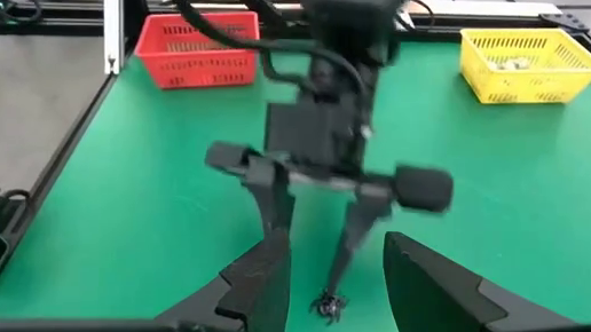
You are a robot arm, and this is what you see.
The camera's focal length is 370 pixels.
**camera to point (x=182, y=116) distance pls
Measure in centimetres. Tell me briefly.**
The camera is separated from point (x=182, y=116) by 47.2 centimetres.

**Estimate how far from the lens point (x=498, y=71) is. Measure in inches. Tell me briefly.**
Point (x=498, y=71) is at a depth of 17.9 inches.

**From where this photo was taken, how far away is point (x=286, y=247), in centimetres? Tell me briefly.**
Point (x=286, y=247) has a depth from the camera of 9.3 centimetres.

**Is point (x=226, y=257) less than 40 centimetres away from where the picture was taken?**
yes

